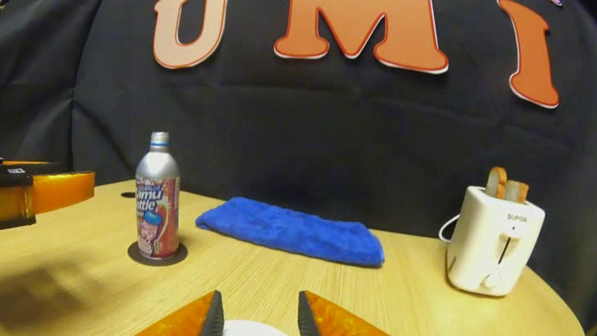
does the point at column 379, row 59 sit further than 240 millimetres away from the lens

Yes.

does the fluffy blue towel at pixel column 292, row 232 sit further than 800 millimetres away from the lens

No.

does the point at column 140, row 179 sit further than 100 millimetres away from the lens

Yes.

does the point at column 254, row 182 sit further than 300 millimetres away from the lens

Yes.

does the point at column 228, row 42 sit further than 1200 millimetres away from the lens

No.

does the point at column 217, row 225 sit further than 700 millimetres away from the lens

No.

Please report the distance between the lens and the point at column 257, row 314. Use millimetres.

236 millimetres.

